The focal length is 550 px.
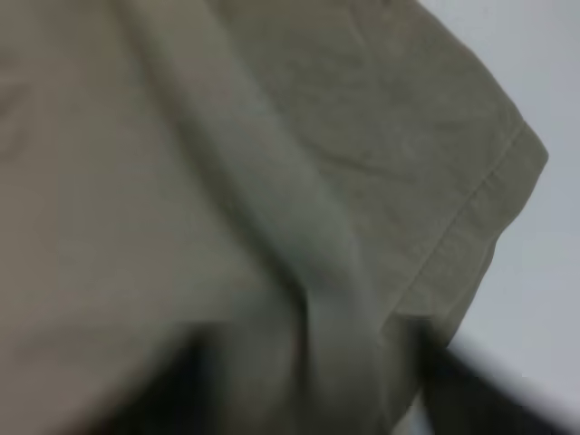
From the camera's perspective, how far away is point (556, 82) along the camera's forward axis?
0.820 ft

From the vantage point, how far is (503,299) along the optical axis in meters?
0.258

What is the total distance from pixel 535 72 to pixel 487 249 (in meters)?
0.081

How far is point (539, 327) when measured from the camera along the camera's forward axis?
0.270 m

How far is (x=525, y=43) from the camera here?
24.1cm

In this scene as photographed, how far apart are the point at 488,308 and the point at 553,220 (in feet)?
0.169

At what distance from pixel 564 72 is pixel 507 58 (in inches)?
1.26

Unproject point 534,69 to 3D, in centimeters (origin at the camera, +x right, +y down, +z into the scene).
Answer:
(10.6, -6.5, 24.5)

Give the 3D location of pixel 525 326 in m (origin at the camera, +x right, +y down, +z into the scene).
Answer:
(0.112, 0.052, 0.267)

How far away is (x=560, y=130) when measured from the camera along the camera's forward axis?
0.833ft

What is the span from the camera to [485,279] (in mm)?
253

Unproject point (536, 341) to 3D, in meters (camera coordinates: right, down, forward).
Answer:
(0.119, 0.060, 0.271)

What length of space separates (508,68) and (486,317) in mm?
112

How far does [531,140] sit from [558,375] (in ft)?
0.397

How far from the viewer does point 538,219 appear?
258 millimetres

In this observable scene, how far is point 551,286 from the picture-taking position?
26.9cm

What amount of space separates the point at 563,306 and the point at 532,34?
13.0cm

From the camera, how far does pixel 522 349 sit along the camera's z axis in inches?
10.57
